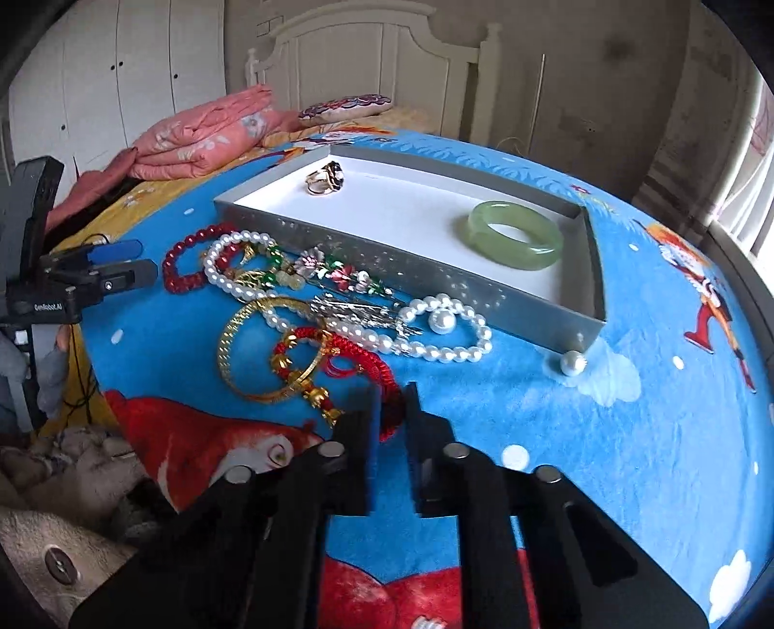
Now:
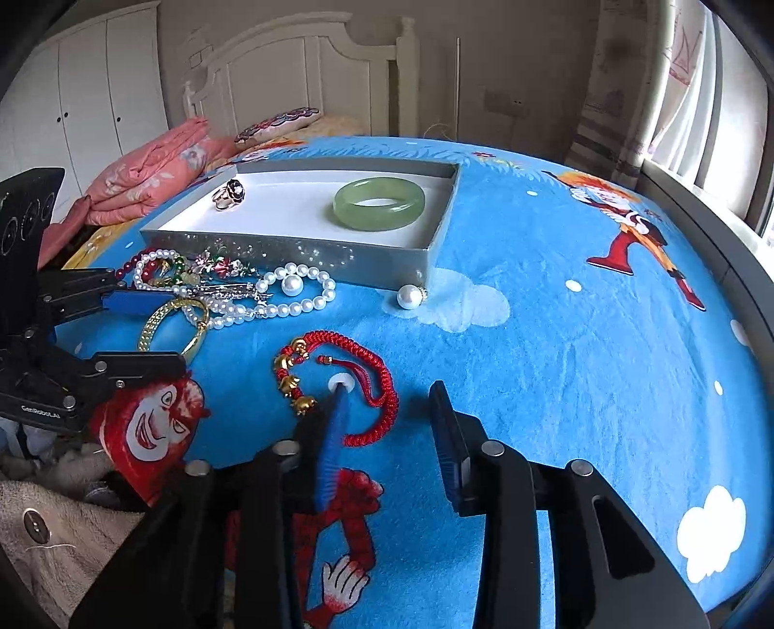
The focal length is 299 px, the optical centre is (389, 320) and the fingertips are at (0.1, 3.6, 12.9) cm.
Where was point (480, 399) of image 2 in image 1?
[624, 475]
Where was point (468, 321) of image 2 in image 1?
[614, 394]
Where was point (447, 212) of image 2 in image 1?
[602, 273]
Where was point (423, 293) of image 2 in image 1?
[585, 362]
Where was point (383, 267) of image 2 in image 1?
[545, 324]
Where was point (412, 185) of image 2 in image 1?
[547, 221]
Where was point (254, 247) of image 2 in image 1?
[382, 259]
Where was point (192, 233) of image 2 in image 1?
[290, 220]
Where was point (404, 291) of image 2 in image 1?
[570, 357]
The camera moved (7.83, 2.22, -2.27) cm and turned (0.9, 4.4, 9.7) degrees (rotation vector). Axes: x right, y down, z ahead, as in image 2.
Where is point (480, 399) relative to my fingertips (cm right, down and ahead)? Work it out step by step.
Same point in image 1: (624, 475)
Lens distortion: too large to triangulate
Depth ≈ 12.8 cm
Right of the camera ≈ 4.2 cm
Down from the camera ≈ 3.6 cm
From the fingertips = (right, down, depth) − fingertips = (4.2, 3.6, 12.8) − (0.1, 3.6, 12.9) = (4.1, 0.0, -0.1) cm
Between the fingers? maybe
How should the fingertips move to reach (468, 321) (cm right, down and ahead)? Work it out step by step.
Same point in image 1: (614, 394)
Lens distortion: too large to triangulate
Depth ≈ 16.1 cm
Right of the camera ≈ 4.4 cm
Down from the camera ≈ 0.0 cm
From the fingertips = (right, down, depth) − fingertips = (4.4, 0.0, 16.1) − (0.1, 3.6, 12.9) = (4.3, -3.6, 3.2) cm
Between the fingers? no
